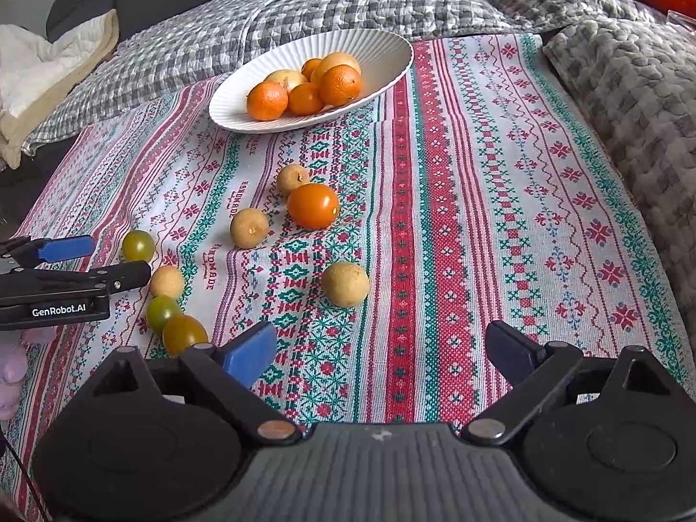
<question>To place a cup beside the orange tomato at pixel 313,205 on the side away from the green tomato at pixel 138,245, should it go right or left of the orange tomato at pixel 313,205 in the image?</question>
<answer>right</answer>
<question>If the orange tomato at pixel 313,205 got shoved away from the green tomato at pixel 138,245, would it move to the right from the camera's view?</question>
<answer>yes</answer>
